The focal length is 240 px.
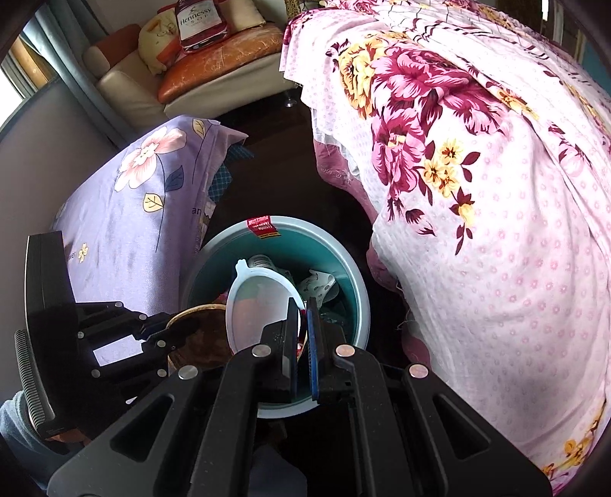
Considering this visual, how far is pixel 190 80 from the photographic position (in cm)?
73.6

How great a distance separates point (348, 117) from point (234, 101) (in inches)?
33.55

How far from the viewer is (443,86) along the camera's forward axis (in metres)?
0.16

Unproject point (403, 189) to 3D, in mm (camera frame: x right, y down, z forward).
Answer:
(100, -59, 218)

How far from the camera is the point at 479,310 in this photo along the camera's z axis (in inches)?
5.96

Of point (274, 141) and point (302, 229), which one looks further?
point (274, 141)

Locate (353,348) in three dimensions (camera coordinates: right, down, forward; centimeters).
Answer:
(1.8, 3.8, 8.1)

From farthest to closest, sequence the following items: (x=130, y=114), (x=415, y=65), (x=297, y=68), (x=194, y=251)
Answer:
(x=130, y=114) → (x=297, y=68) → (x=194, y=251) → (x=415, y=65)

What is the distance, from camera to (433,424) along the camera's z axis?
43mm

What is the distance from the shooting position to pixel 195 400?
0.182 feet

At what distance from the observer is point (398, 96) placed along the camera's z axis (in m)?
0.19

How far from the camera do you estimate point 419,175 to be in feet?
0.65

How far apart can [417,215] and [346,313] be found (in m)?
0.18

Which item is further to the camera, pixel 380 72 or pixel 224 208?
pixel 224 208

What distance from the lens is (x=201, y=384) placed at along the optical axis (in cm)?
6.2

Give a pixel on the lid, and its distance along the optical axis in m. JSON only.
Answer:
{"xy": [259, 306], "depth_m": 0.133}

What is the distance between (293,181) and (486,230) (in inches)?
33.67

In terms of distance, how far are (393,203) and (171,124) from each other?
0.43 m
